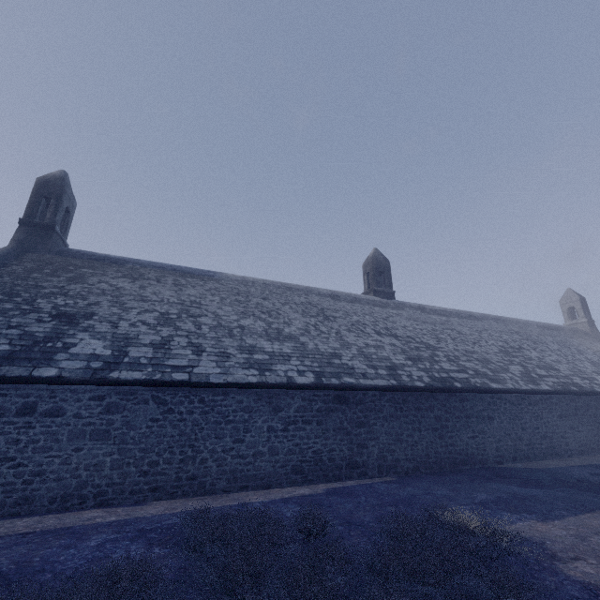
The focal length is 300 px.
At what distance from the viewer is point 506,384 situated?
43.8 feet

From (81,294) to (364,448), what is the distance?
442 inches

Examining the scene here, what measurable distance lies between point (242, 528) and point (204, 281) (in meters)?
11.8

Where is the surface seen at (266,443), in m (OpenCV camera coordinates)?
(-0.97, 4.20, 8.76)

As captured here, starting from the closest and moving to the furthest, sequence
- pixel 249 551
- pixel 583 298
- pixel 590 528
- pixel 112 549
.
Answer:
pixel 249 551 < pixel 112 549 < pixel 590 528 < pixel 583 298

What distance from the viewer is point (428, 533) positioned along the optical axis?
443 centimetres

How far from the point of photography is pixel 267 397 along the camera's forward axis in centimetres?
916

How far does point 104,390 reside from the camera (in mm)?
7664

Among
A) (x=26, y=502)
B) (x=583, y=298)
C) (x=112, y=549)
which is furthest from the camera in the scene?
(x=583, y=298)

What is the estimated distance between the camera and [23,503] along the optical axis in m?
6.50

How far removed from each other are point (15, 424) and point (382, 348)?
1213 centimetres

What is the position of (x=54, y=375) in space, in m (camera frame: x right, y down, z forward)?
(-5.91, 1.82, 7.23)

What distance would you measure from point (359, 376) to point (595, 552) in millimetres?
6644

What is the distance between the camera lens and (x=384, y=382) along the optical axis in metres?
10.8

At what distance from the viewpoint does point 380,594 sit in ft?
11.1

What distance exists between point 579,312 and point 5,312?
40.5 metres

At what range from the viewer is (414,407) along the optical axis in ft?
36.4

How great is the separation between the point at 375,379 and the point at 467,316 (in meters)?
15.5

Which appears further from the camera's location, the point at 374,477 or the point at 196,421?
the point at 374,477

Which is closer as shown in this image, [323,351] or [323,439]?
[323,439]

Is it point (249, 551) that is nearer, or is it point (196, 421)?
point (249, 551)

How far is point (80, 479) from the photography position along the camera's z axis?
6969mm

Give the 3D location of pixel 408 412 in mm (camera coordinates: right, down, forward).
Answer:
(3951, 4087, 10945)
